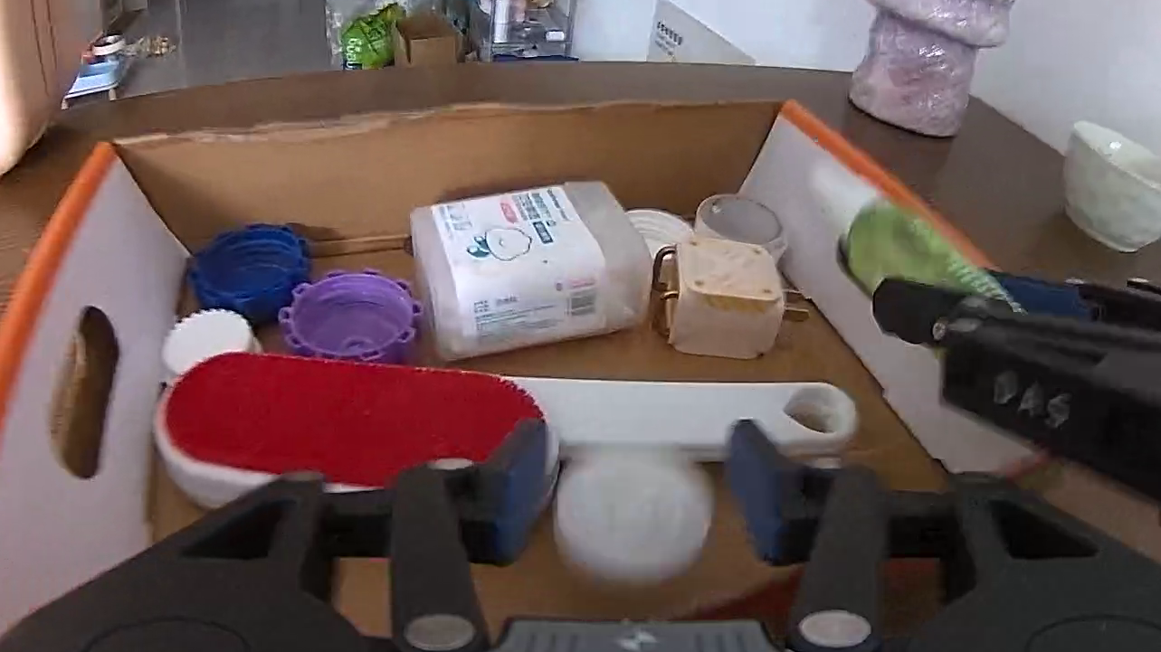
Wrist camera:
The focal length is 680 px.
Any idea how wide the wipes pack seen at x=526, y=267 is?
Roughly 8.6 cm.
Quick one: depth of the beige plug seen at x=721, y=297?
Roughly 25.5 cm.
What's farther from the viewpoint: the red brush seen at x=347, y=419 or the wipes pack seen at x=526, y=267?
The wipes pack.
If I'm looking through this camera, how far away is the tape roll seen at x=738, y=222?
Roughly 31.7 cm.
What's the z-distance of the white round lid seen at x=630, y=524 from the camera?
Roughly 18.2 cm.
